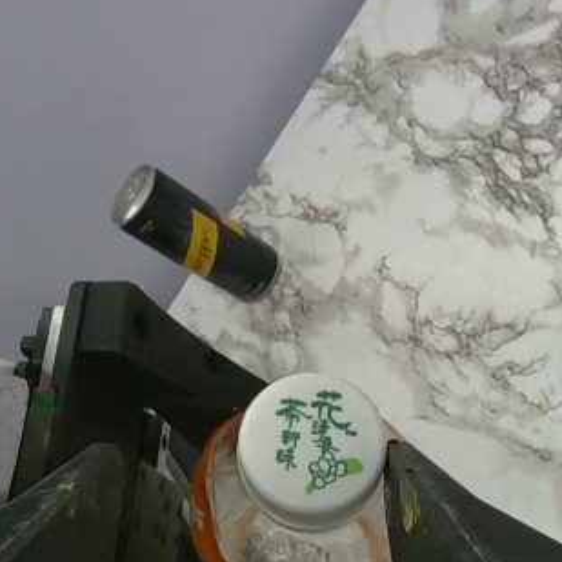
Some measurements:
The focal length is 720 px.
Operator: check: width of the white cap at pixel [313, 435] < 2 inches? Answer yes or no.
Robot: yes
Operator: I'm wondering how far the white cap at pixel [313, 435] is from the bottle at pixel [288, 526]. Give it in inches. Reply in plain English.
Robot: I get 0.8 inches.
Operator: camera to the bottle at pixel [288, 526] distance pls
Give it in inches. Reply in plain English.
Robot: It's roughly 5.8 inches from the lens.
